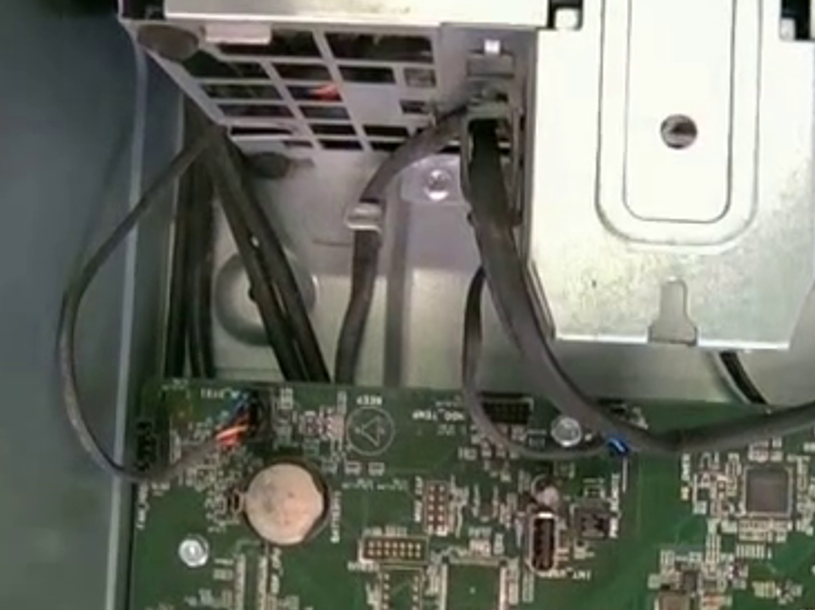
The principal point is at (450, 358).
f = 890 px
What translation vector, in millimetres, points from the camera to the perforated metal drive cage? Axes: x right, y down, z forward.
(39, -43, 147)
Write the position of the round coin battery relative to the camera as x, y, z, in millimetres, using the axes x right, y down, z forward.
(-42, 37, 222)
